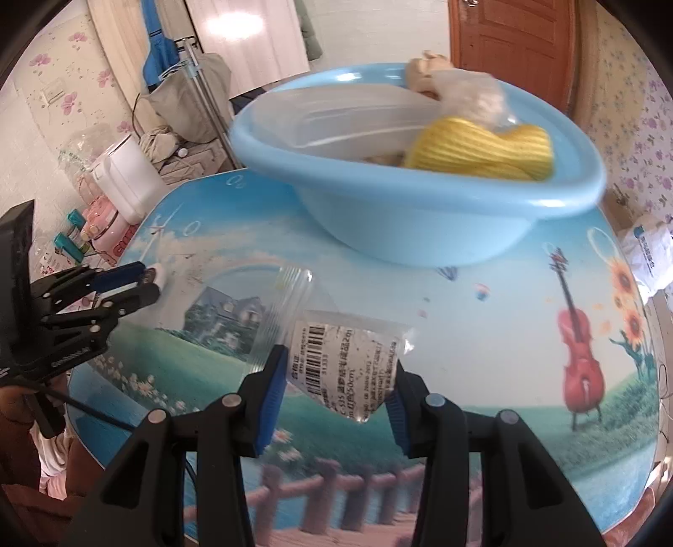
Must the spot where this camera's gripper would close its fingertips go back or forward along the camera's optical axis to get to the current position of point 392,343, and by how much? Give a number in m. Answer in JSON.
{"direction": "back", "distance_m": 0.036}

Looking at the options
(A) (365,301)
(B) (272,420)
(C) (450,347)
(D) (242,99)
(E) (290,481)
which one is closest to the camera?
(B) (272,420)

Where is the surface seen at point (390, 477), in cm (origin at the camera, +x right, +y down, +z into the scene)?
(2.8, 9.7, 10.0)

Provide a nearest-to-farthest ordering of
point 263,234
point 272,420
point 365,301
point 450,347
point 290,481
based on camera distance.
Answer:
point 272,420 < point 290,481 < point 450,347 < point 365,301 < point 263,234

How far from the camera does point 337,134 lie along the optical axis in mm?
100

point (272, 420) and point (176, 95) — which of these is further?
point (176, 95)

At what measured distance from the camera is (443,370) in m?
0.13

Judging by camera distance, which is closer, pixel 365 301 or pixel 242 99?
pixel 365 301

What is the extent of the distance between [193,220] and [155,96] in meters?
0.60

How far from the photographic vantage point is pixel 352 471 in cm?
10.5

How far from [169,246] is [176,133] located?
0.75m

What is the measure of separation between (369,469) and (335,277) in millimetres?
120

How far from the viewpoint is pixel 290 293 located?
0.539ft

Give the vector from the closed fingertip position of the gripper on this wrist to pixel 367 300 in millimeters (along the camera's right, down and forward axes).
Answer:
(20, -26, 30)

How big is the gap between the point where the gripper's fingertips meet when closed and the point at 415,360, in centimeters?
4.4

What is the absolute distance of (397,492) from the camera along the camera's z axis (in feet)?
0.31

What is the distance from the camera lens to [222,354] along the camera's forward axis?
153mm

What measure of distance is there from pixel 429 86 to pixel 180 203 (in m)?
0.30

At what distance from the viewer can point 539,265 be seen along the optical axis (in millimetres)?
149

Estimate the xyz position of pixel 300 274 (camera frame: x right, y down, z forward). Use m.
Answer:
(-0.022, -0.006, 0.170)

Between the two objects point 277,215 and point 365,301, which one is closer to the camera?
point 365,301

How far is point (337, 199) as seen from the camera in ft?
0.37

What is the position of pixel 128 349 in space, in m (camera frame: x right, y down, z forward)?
(-0.179, 0.058, 0.167)

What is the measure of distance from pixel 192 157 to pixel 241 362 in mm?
756

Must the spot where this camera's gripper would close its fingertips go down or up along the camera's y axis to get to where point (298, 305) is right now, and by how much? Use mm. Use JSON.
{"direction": "up", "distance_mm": 23}

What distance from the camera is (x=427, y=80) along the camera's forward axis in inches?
5.80

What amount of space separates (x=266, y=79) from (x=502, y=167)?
95.9 centimetres
